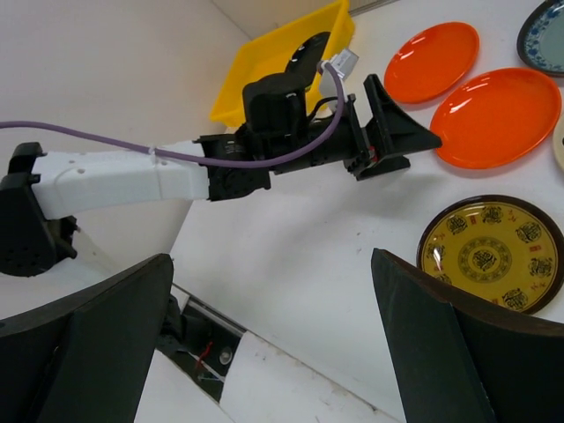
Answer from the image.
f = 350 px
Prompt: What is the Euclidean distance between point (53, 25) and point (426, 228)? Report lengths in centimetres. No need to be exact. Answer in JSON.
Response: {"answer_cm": 82}

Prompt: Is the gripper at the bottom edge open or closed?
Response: The gripper at the bottom edge is open.

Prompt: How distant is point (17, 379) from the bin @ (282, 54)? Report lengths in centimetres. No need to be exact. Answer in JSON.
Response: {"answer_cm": 96}

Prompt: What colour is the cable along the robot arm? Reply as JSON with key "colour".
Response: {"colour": "purple"}

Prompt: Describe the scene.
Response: A black and white robot arm reaches over a white table towards several plates, including two orange ones and a patterned yellow one with a dark rim. A yellow bin sits behind the arm. Two dark fingers of the camera's own gripper show at the bottom of the view.

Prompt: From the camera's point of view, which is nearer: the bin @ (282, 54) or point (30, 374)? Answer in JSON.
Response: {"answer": "point (30, 374)"}

